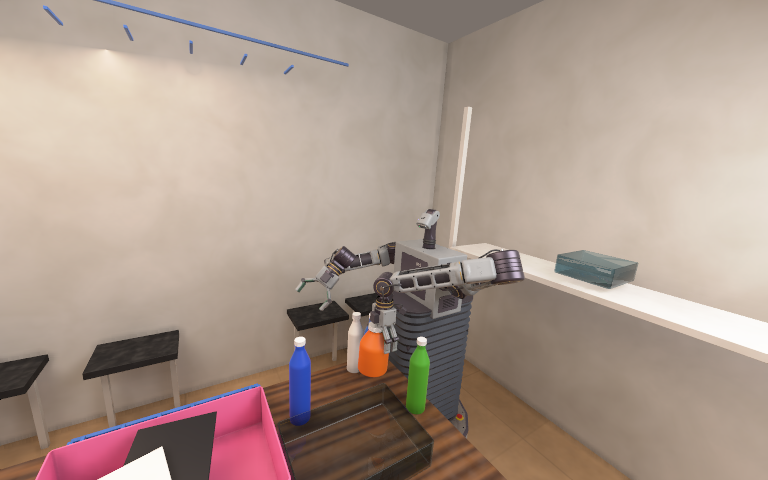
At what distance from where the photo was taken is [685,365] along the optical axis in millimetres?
1445

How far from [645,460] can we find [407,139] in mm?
2572

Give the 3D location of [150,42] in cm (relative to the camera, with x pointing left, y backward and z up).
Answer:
(124.8, -159.9, 105.6)

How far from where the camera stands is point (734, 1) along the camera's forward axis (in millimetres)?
1242

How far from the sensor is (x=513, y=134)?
2129mm

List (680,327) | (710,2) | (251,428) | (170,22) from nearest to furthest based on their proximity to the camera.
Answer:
(251,428) → (680,327) → (710,2) → (170,22)

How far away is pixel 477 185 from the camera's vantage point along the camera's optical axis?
2.43 metres

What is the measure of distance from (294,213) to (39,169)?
1.29 meters

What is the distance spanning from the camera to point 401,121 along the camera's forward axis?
2515 mm

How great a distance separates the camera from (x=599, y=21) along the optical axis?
5.401 ft

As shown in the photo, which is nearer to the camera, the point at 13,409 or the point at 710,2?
the point at 710,2

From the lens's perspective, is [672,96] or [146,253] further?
[146,253]

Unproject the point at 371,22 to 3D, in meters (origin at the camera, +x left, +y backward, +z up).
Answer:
(0.092, -2.199, 1.599)

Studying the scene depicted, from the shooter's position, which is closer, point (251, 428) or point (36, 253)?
point (251, 428)

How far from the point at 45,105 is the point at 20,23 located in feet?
1.13

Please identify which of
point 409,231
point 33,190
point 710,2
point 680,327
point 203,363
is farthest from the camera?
point 409,231

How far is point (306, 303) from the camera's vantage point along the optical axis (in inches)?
95.36

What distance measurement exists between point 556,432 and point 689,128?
1.88 meters

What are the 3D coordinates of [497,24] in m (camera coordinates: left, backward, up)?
(-0.826, -2.177, 1.568)

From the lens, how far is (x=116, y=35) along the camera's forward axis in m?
1.53

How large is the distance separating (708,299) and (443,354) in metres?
1.23

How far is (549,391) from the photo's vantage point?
2.03 meters

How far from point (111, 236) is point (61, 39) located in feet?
3.20
